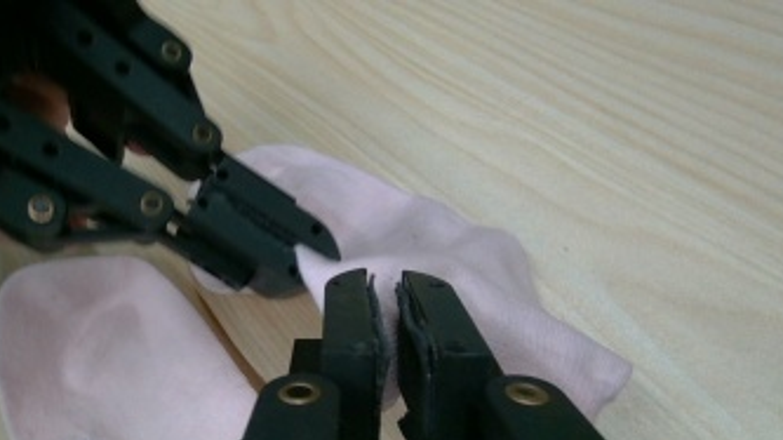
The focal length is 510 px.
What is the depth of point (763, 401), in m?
0.141
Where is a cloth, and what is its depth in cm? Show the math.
Position in the image: (121, 382)
Endpoints: (0, 399), (215, 339)
Apparent size = sqrt((215 - 0)^2 + (399 - 339)^2) = 223 px
Physical size ≈ 8.0 cm
Distance from the camera = focal length * physical size / apparent size = 510 * 8.0 / 223 = 18.3 cm
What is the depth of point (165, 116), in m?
0.132
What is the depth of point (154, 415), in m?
0.181
